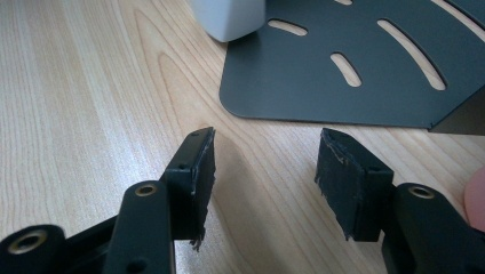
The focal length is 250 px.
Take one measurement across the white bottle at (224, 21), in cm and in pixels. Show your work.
Physical span ≈ 3.8 cm
Edges: (198, 21), (264, 21)
Apparent span = 264 - 198 = 66 px
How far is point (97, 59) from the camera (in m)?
0.154
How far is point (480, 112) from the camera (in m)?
0.099
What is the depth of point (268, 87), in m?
0.133
